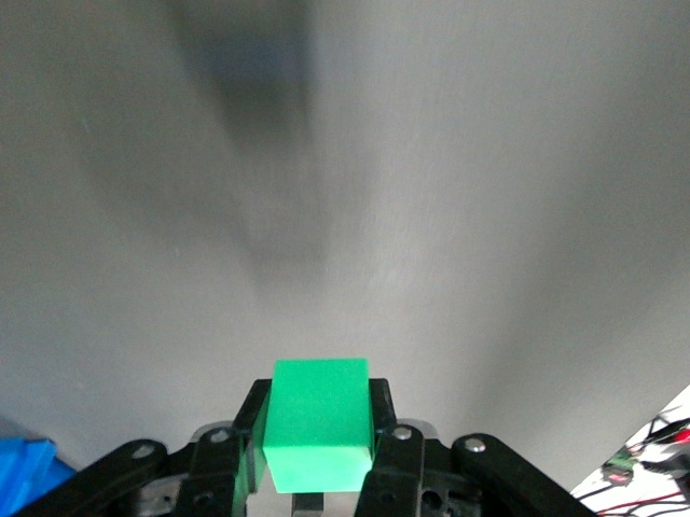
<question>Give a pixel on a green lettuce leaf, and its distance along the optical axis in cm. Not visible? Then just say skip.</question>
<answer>skip</answer>
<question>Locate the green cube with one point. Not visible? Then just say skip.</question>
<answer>(318, 421)</answer>
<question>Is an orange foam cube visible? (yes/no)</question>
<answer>no</answer>
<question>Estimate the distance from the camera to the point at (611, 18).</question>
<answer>Approximately 16.5 cm.</answer>
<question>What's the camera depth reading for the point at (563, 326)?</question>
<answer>The point at (563, 326) sits about 30.8 cm away.</answer>
